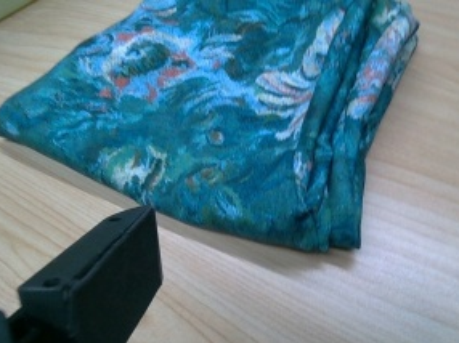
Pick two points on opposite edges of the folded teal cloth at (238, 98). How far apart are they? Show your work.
True span ≈ 18.9 cm
Opposite edges: (65, 56), (374, 131)
Span in pixels = √((374 − 65)² + (131 − 56)²) = 318 px
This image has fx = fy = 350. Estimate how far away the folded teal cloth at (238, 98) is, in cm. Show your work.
Depth = focal length × true span / span in pixels = 350 × 18.9 / 318 = 20.8 cm
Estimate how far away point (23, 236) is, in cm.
17.2
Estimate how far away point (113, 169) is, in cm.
17.5
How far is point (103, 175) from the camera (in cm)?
17.6
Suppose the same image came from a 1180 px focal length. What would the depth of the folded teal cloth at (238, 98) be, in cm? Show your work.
Depth = focal length × true span / span in pixels = 1180 × 18.9 / 318 = 70.1 cm
